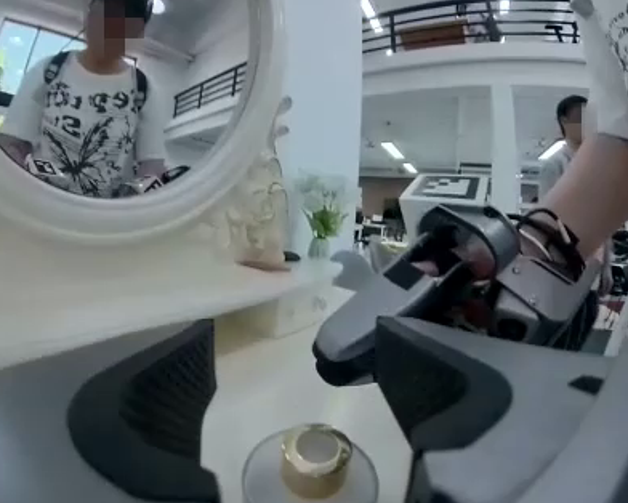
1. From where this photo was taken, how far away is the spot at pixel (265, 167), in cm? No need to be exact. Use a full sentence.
The spot at pixel (265, 167) sits 40 cm from the camera.
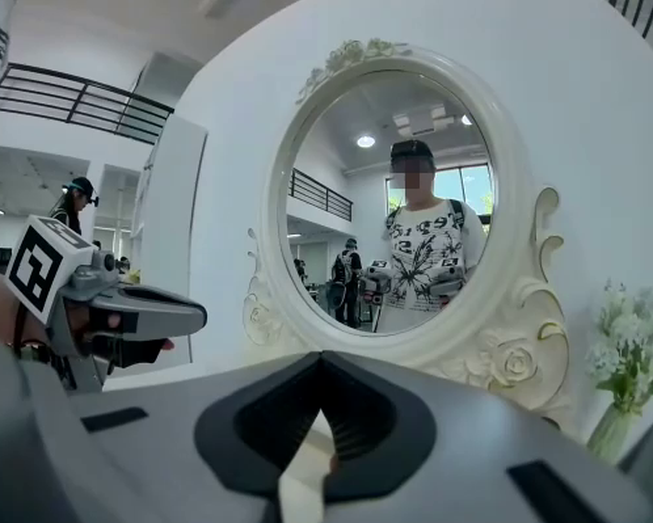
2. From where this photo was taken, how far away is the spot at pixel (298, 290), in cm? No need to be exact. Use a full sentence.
The spot at pixel (298, 290) sits 43 cm from the camera.
